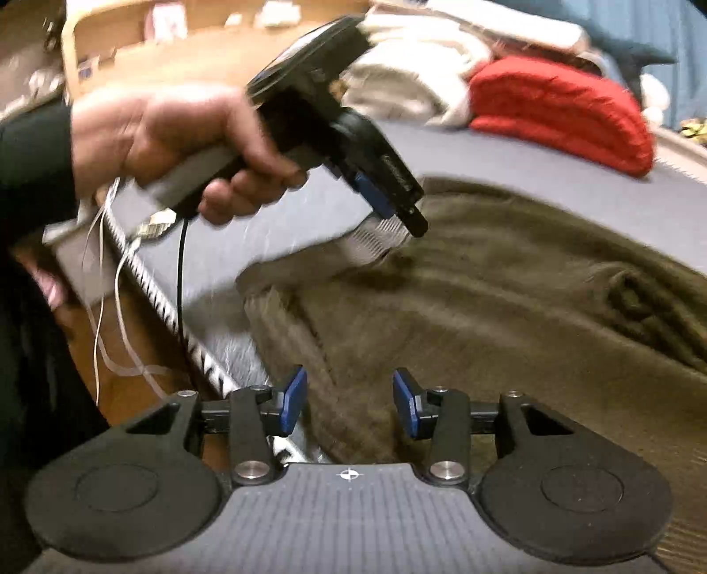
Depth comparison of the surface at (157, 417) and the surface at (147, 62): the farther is the surface at (147, 62).
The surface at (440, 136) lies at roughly 86.7 cm from the camera.
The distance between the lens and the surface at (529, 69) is 67.3 cm.
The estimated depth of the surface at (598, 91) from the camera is 56.2 cm.
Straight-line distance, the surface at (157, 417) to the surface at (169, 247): 46.2 cm.
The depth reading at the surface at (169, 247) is 45.8 cm.
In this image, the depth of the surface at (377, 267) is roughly 29.9 cm.
